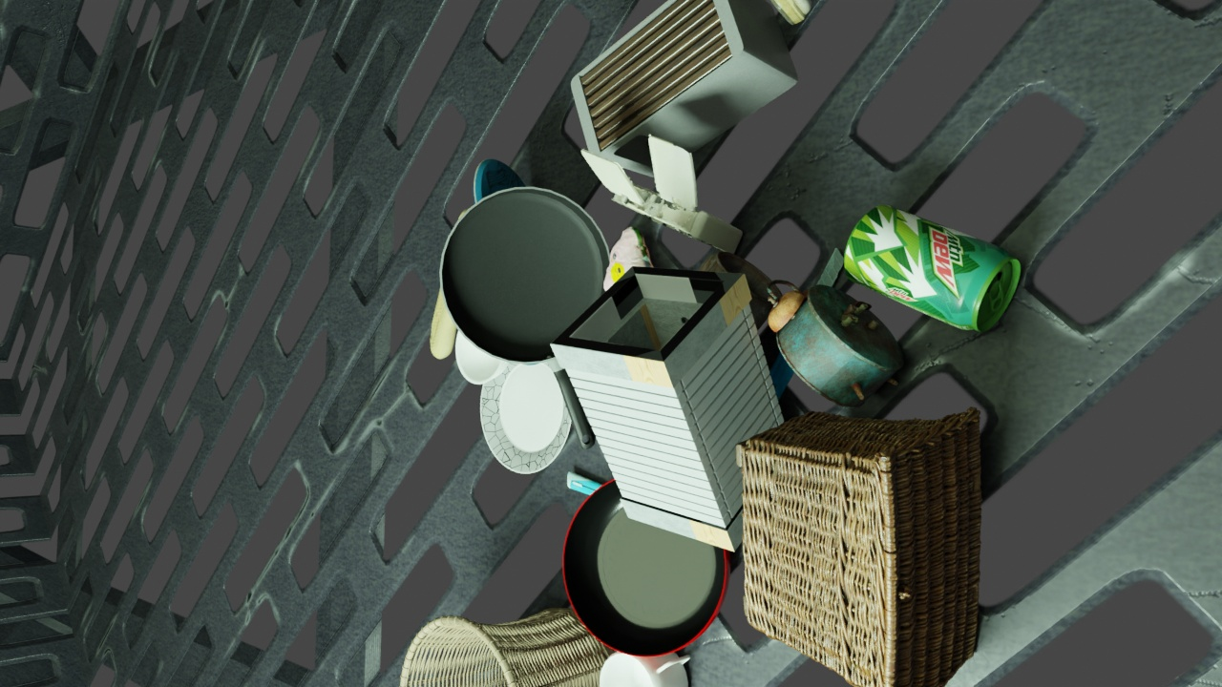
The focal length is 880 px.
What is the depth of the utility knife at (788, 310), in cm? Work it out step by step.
Edges: (837, 249), (776, 391)
Real size across the view ≈ 17.2 cm
Size in pixels = √((837 − 776)² + (391 − 249)²) = 155 px
Distance from the camera = focal length × real size ÷ size in pixels = 880 × 17.2 ÷ 155 = 97.7 cm
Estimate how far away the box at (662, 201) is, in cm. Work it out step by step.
Edges: (581, 153), (740, 230)
Real size across the view ≈ 20.4 cm
Size in pixels = √((740 − 581)² + (230 − 153)²) = 177 px
Distance from the camera = focal length × real size ÷ size in pixels = 880 × 20.4 ÷ 177 = 101.4 cm
